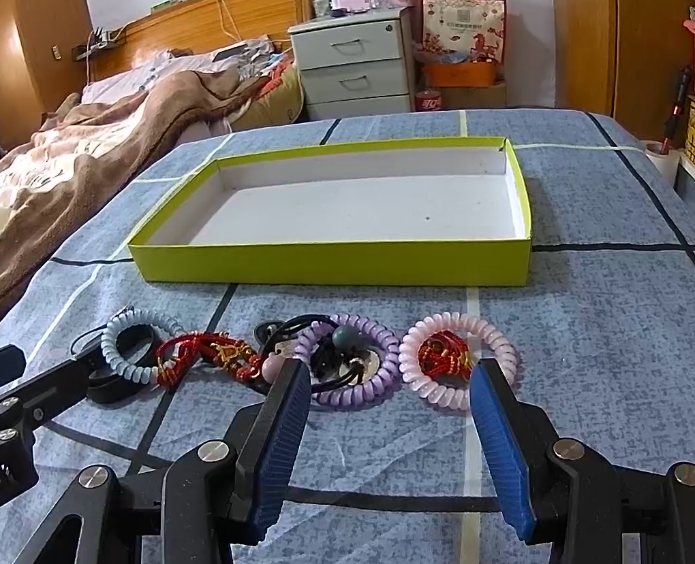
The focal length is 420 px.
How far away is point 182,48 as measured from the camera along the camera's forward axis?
5.738 feet

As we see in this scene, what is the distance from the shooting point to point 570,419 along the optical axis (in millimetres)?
155

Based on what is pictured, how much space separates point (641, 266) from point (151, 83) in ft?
6.155

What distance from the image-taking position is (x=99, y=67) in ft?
6.238

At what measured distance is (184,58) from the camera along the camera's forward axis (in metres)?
1.601

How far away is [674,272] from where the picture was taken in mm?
201

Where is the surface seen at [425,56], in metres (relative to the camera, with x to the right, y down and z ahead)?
(0.293, -0.890, 1.467)

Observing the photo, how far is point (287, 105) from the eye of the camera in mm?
1337

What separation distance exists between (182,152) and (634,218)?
0.540 meters

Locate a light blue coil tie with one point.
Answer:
[135, 347]

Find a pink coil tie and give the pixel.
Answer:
(458,360)

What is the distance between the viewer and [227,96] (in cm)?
124.8

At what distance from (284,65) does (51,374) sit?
1.549 m

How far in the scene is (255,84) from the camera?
1274mm

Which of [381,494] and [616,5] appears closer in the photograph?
[381,494]

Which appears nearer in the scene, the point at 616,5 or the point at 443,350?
the point at 443,350

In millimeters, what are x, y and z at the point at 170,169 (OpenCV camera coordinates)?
(-230, -142, 493)

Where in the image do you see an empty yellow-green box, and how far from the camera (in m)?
(322, 273), 0.250 m

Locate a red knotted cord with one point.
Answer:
(203, 354)

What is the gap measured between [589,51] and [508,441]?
4.324 feet

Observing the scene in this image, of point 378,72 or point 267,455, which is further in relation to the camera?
point 378,72
